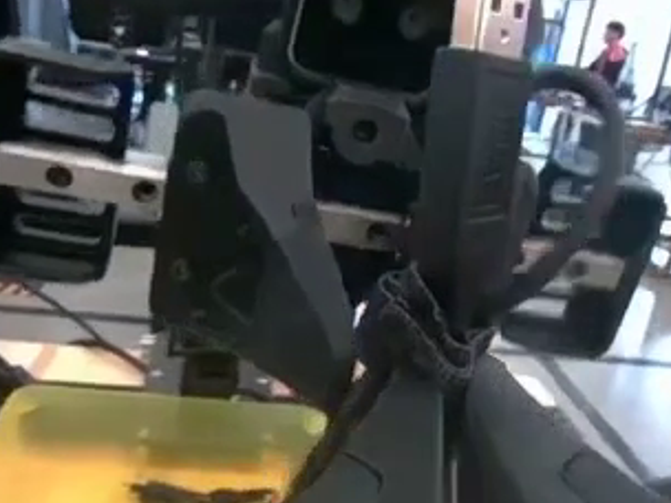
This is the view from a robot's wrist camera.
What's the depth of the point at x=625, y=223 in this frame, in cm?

20 cm

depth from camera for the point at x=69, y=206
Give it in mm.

194 mm

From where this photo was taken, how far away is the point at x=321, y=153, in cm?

19 cm

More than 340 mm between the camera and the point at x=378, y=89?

no

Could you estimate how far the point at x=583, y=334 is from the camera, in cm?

22 cm

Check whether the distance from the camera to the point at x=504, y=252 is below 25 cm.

yes

